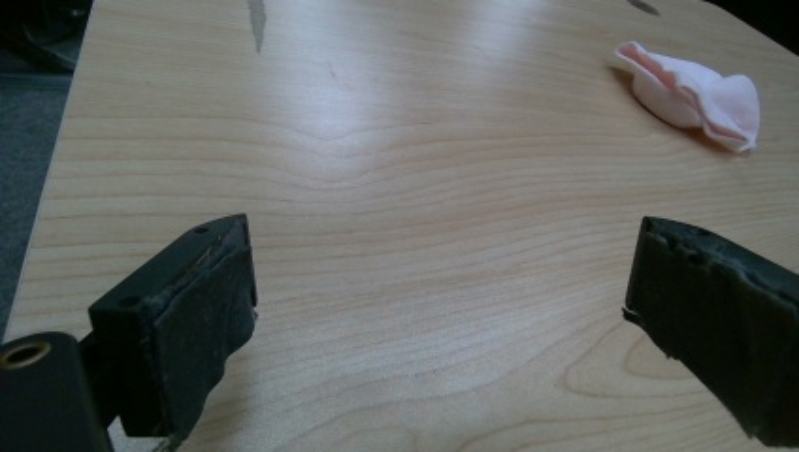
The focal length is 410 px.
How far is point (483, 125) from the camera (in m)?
0.216
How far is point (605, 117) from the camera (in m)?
0.265
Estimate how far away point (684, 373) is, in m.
0.146
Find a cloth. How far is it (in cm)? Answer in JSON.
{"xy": [694, 98], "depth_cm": 26.6}
